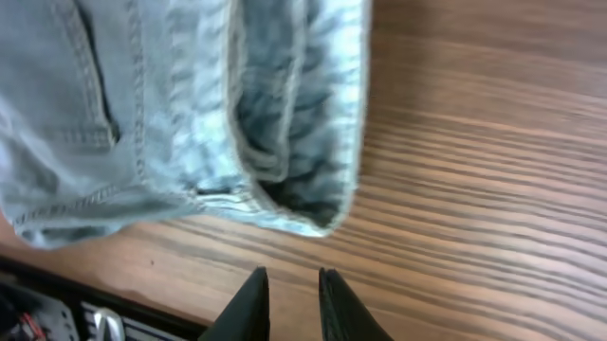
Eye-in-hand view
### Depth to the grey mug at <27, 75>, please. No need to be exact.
Not in this picture.

### At which pixel can you see the shorts, and how far away, in centimeters?
<284, 123>, 18 cm

### Tell me the distance between the camera and pixel <407, 150>. No need to be exact.
18 cm.

